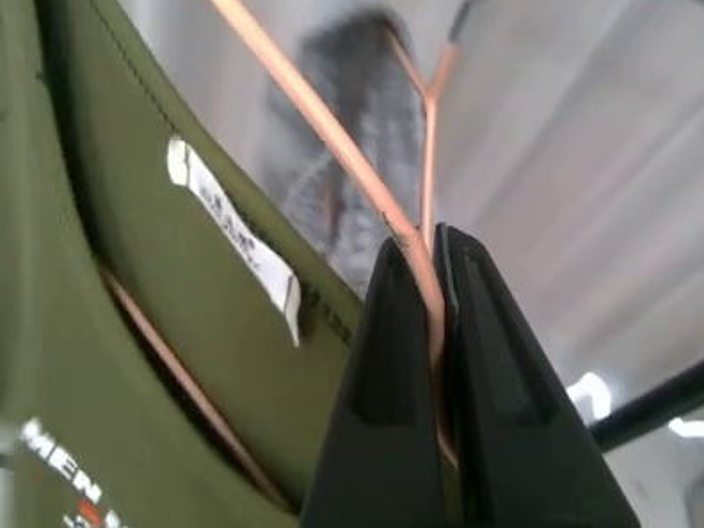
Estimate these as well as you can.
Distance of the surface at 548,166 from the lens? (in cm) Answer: It's 94 centimeters away.
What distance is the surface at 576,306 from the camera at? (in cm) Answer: It's about 120 centimeters away.
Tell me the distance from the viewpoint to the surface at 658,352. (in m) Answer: It's 1.25 meters away.
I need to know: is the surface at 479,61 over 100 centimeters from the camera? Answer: nope
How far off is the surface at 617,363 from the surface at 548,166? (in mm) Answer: Straight line: 620 millimeters.
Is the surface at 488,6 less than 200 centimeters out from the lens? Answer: yep
